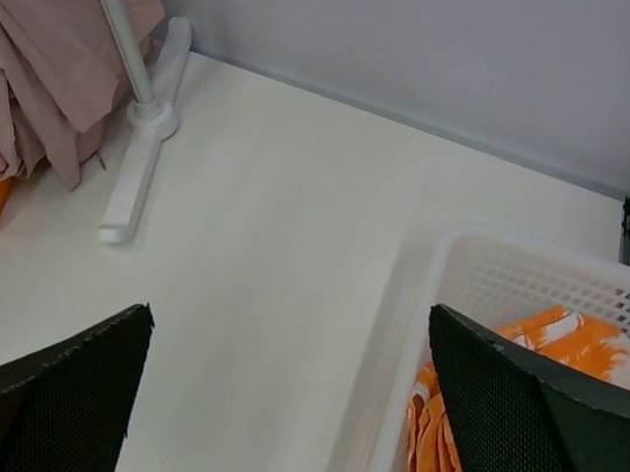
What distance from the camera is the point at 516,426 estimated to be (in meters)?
0.092

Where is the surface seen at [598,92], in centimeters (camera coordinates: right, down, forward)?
(31.9, -16.2, 53.0)

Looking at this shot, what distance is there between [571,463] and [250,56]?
677 millimetres

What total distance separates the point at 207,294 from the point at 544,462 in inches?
16.50

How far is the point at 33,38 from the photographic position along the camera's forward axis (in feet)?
1.289

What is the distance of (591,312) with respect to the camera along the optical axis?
0.431 meters

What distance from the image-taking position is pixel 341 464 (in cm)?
39.9

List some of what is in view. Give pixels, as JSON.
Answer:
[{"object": "white basket", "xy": [417, 307]}]

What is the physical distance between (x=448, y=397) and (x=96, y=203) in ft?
1.596

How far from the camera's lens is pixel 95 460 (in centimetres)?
10.7

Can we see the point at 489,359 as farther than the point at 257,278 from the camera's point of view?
No

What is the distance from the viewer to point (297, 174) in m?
0.565

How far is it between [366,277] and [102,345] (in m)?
0.402

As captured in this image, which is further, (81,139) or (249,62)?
(249,62)

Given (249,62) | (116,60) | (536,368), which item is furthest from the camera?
(249,62)

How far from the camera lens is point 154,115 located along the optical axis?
55.3cm

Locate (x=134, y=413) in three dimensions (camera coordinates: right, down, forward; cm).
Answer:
(-16.4, 16.1, 40.3)

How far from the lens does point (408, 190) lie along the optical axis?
1.862ft
